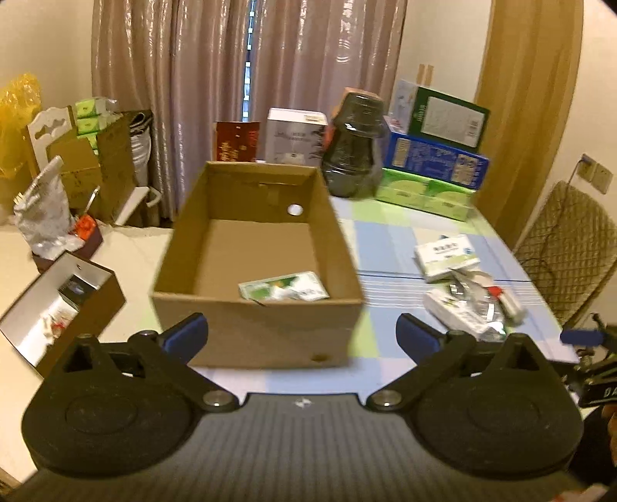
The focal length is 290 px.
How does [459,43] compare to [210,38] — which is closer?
[459,43]

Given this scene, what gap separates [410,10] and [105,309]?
182.5 cm

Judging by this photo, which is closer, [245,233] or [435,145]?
[245,233]

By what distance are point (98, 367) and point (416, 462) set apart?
0.274ft

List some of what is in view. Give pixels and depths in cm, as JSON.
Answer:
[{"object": "cardboard box", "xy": [254, 332], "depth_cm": 28.2}, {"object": "table", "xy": [385, 247], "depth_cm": 57.7}, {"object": "green-and-white packet", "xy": [283, 287], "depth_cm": 40.9}]

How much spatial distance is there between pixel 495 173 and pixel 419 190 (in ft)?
1.496

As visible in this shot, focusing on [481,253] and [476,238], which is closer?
[481,253]

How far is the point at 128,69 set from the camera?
1.254 meters

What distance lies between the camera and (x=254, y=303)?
25.5cm

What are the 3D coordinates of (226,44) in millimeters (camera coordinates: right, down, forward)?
(-416, -1081, 1240)

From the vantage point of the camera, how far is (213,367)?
0.323 meters

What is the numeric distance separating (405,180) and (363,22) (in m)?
1.135

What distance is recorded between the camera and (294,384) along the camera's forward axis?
1.057 feet

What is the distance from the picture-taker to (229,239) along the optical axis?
0.532 metres

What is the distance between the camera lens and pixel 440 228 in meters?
0.669

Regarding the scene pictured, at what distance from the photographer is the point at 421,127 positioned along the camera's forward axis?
60.4 centimetres

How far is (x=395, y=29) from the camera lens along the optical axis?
117.4 cm

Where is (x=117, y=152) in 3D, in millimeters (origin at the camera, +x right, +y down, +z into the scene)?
(-810, -404, 1017)
